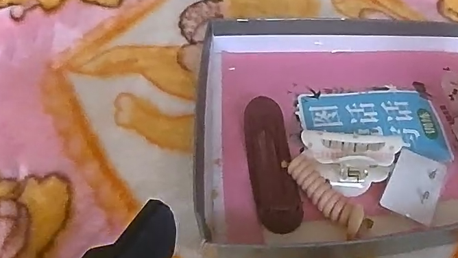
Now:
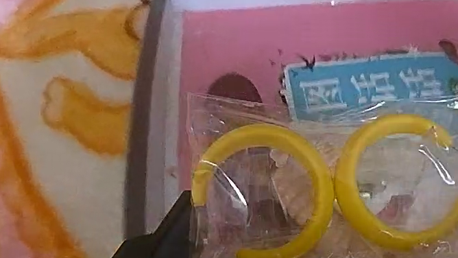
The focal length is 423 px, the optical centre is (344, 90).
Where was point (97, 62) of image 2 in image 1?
[156, 83]
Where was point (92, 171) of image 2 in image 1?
[156, 159]
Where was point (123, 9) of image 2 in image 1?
[174, 46]
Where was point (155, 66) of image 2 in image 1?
[207, 89]
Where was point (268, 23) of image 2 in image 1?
[286, 64]
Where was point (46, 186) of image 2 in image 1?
[119, 168]
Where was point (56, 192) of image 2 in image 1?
[128, 172]
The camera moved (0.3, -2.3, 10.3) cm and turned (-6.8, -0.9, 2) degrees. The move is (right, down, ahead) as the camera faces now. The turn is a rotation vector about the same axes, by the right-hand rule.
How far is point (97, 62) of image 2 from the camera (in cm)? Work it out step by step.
In image 1: (156, 83)
Lens distortion: too large to triangulate
Depth by eye: about 24.9 cm
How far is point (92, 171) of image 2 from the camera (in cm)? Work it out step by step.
In image 1: (156, 159)
Lens distortion: too large to triangulate
Depth by eye: about 20.2 cm
